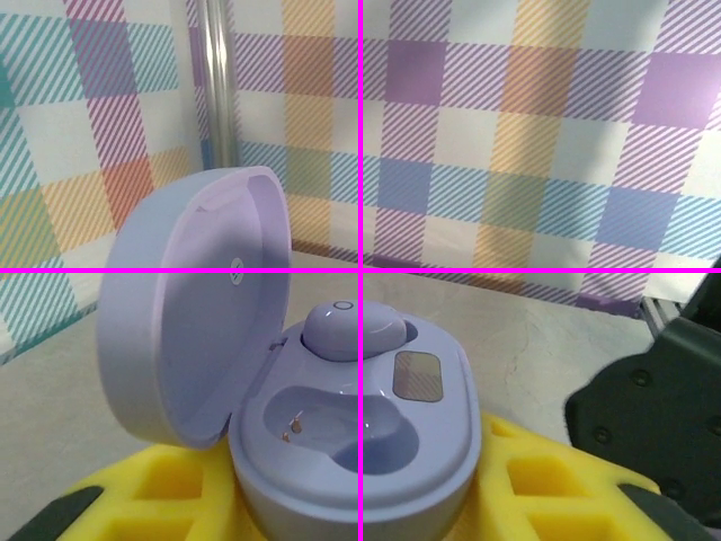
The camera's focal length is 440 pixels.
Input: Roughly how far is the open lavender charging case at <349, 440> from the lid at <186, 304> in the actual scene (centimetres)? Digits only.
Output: 3
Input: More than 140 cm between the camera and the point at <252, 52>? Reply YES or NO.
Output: NO.
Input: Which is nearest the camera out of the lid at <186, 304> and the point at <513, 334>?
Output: lid at <186, 304>
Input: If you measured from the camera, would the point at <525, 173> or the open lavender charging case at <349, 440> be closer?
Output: open lavender charging case at <349, 440>
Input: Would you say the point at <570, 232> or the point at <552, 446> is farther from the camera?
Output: point at <570, 232>
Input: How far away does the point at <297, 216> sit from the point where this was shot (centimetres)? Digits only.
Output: 84
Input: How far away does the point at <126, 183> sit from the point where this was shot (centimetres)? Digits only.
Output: 64
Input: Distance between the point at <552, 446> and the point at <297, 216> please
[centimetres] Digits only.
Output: 79
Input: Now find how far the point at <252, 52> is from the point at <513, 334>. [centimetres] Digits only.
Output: 61
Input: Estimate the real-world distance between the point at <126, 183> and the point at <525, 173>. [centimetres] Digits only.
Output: 59
